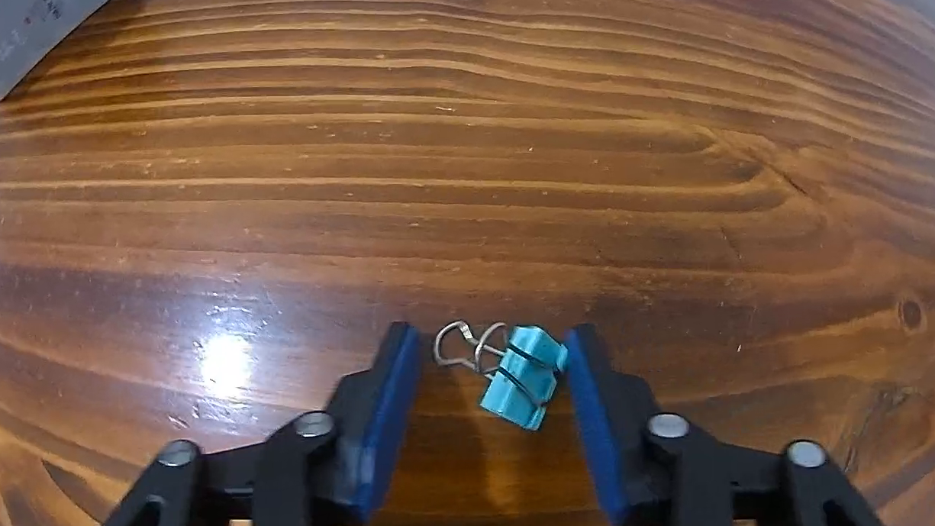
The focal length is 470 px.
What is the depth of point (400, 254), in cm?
13.8
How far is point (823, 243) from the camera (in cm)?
15.9
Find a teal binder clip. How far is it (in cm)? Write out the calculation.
Position in the image: (524, 372)
Edges: (438, 333), (555, 389)
Apparent span = sqrt((555 - 438)^2 + (389 - 333)^2) = 130 px
True span: about 3.6 cm
Distance from the camera = focal length * true span / apparent span = 470 * 3.6 / 130 = 13.0 cm
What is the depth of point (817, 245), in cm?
15.9
